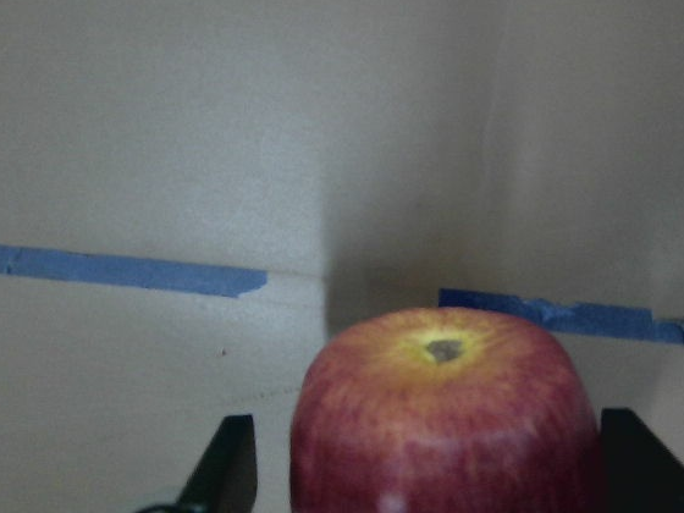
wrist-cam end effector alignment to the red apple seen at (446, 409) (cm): right: 0, up: 2
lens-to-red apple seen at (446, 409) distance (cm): 12
